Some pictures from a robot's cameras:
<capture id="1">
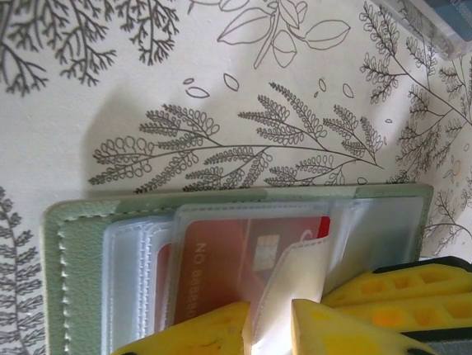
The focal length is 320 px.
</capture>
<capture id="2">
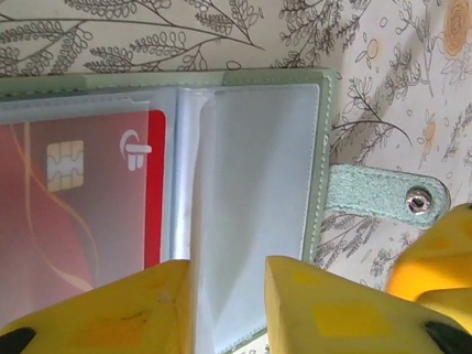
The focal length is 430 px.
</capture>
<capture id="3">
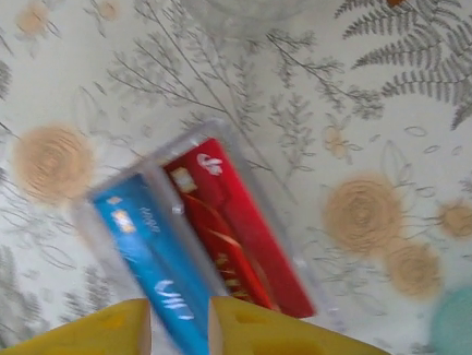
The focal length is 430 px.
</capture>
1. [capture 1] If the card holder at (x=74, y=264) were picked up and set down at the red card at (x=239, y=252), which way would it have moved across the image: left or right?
right
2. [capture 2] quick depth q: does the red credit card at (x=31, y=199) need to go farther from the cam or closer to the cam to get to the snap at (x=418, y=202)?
farther
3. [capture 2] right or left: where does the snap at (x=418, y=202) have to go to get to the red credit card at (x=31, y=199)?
left
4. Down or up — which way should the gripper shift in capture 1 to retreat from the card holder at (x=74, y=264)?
down
